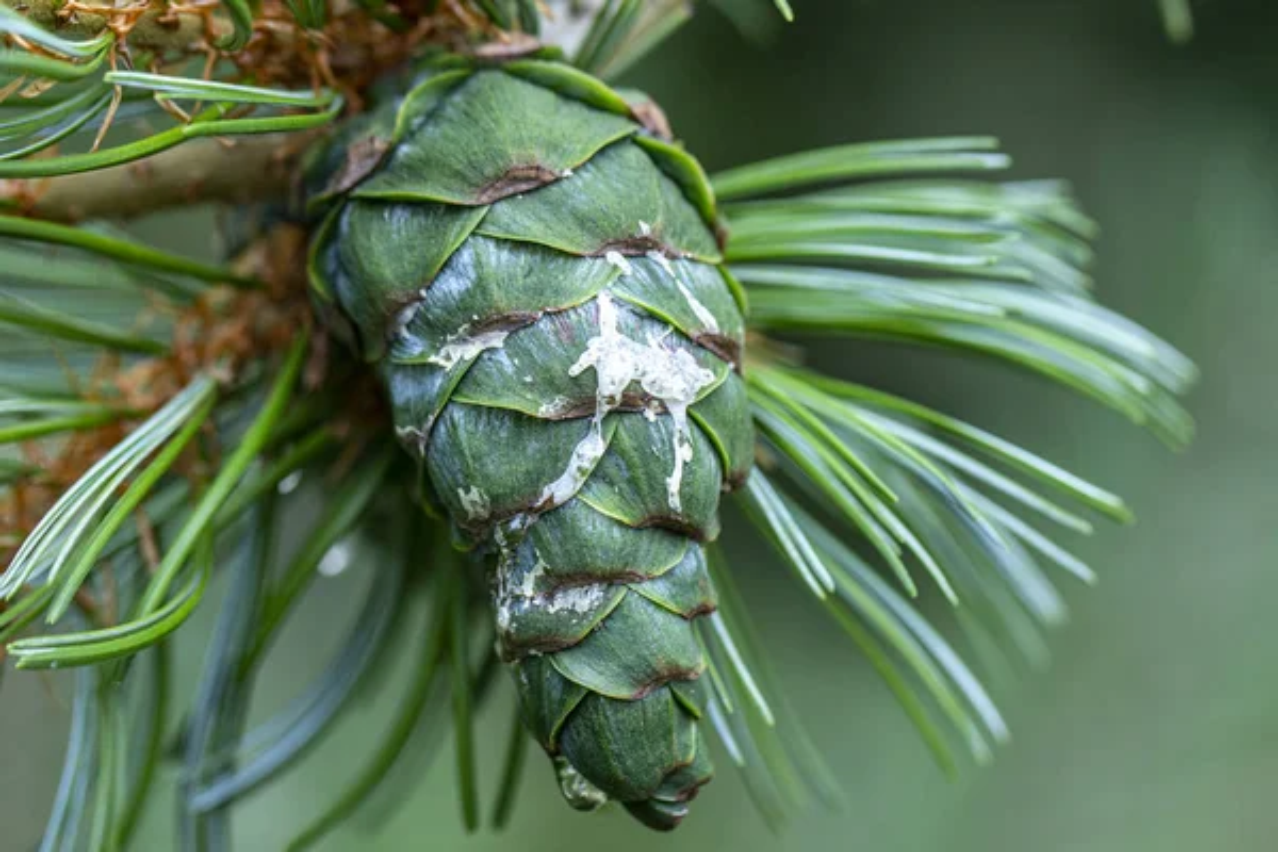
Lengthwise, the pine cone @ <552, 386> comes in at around 0.072 m.
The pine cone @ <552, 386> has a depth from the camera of 0.166 m.
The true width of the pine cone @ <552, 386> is 0.032 m.
